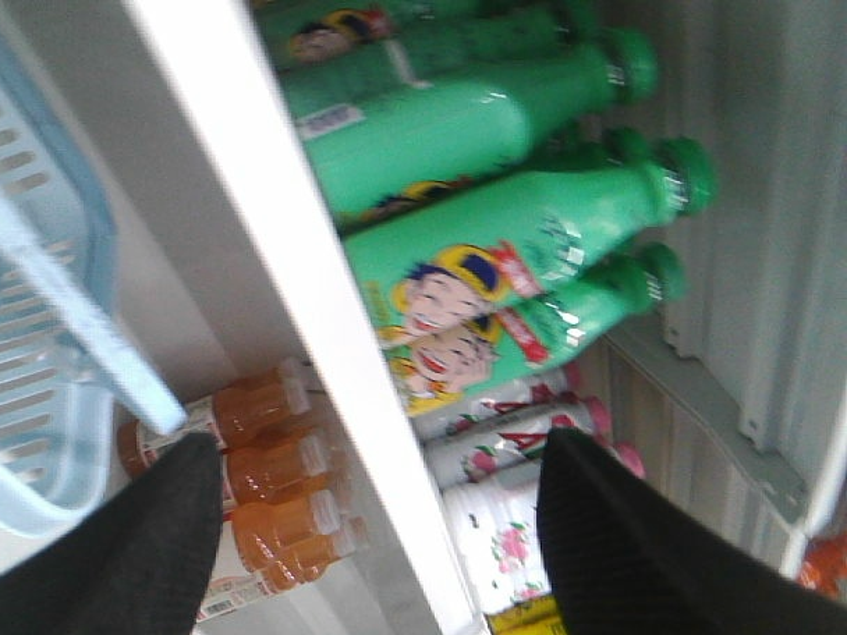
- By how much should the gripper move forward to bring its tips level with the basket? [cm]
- 23.9 cm
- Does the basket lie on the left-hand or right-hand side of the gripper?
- left
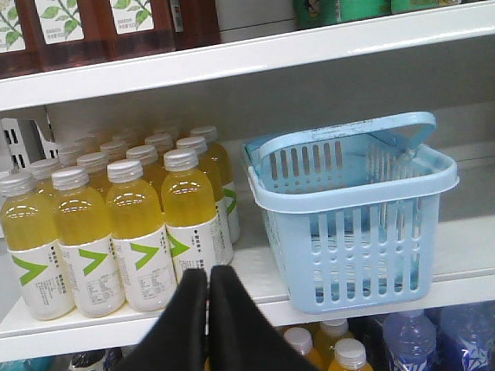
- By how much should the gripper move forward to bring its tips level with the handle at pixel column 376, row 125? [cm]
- 29.2 cm
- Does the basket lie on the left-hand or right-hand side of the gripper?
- right
